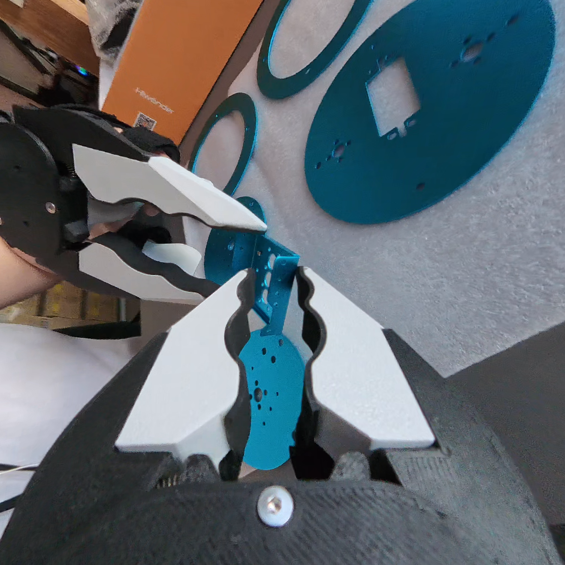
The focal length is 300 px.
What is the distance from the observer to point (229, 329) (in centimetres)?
9.5

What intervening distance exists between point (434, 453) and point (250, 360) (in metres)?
0.14

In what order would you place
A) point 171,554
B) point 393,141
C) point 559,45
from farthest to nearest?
1. point 393,141
2. point 559,45
3. point 171,554

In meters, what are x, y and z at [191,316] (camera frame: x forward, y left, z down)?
(0.100, 0.031, 0.012)

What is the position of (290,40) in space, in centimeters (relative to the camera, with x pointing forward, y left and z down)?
(24.4, -0.6, -18.7)

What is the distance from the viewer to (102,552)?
0.141 ft

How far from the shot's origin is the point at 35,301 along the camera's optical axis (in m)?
2.21

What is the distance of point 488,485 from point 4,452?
38.0 centimetres

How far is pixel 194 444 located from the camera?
0.206 feet

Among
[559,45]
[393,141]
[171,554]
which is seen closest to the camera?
[171,554]

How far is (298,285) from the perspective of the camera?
0.13m

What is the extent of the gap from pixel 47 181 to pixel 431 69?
19.9 centimetres

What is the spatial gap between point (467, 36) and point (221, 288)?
155mm

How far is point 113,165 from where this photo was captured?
151 mm

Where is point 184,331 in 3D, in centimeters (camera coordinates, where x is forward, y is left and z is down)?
(9.3, 3.1, 1.6)

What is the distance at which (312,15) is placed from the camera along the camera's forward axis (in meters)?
0.23

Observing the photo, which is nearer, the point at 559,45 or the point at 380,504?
the point at 380,504

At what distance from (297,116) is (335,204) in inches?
3.43

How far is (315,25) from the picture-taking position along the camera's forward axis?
0.741 feet

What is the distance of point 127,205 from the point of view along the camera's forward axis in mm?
194

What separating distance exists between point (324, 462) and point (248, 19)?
386 mm

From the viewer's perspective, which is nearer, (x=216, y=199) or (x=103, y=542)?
(x=103, y=542)

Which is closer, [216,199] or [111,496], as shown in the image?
[111,496]
